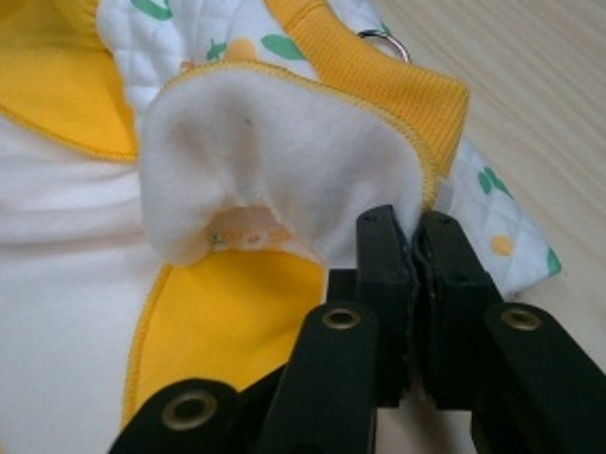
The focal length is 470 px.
Verify: pixel (x=246, y=280) has smaller depth from the camera than pixel (x=425, y=252).
=> No.
Length of the straight line joining pixel (x=246, y=280) and pixel (x=425, y=350)?
=> ~0.077 m
Depth estimate for pixel (x=7, y=342), please.
=> About 0.152 m from the camera.
What's the range from the camera to pixel (x=425, y=350)?
=> Looks like 0.076 m.
Identify the one closer to the camera: pixel (x=333, y=290) or pixel (x=54, y=397).
=> It looks like pixel (x=333, y=290) is nearer.
What distance is pixel (x=86, y=13) from the camera at?
=> Pixel (x=86, y=13) sits about 0.180 m away.
Estimate the true distance between pixel (x=86, y=13) and pixel (x=54, y=397).
=> 0.133 m
From pixel (x=425, y=252), how far is pixel (x=7, y=342)?
=> They're about 0.133 m apart.
